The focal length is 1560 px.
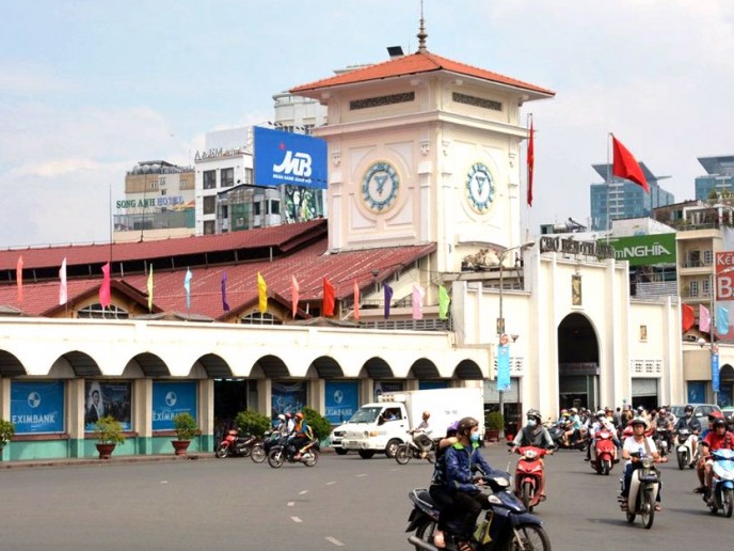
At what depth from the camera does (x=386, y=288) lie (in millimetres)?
66010

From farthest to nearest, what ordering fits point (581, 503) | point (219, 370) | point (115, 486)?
point (219, 370) → point (115, 486) → point (581, 503)

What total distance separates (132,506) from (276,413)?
31.9 m

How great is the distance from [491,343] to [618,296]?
11.2 meters

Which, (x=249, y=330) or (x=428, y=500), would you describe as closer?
(x=428, y=500)

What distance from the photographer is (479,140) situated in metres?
78.8

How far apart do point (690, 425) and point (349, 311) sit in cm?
2605

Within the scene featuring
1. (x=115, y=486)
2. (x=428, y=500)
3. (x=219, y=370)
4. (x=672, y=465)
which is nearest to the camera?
(x=428, y=500)

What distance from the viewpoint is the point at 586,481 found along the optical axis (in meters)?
34.7

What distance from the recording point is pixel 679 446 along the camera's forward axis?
41.3 metres

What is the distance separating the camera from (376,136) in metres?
78.5

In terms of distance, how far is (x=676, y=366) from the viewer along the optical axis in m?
77.5

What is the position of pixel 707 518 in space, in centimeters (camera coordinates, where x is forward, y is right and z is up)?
(2451, 540, -385)

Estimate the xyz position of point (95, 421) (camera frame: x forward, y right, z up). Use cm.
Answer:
(5143, -891, -478)

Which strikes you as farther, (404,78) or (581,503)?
(404,78)

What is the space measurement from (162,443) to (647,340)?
31170mm

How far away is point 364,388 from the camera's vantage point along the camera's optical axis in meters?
61.7

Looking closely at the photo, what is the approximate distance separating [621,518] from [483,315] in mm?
42116

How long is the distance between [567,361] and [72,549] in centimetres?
5796

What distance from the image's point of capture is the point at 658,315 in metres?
77.6

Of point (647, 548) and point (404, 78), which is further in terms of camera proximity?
point (404, 78)

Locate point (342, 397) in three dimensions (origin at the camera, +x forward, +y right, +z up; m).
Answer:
(61.19, -0.94, -4.80)

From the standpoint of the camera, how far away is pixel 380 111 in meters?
78.1
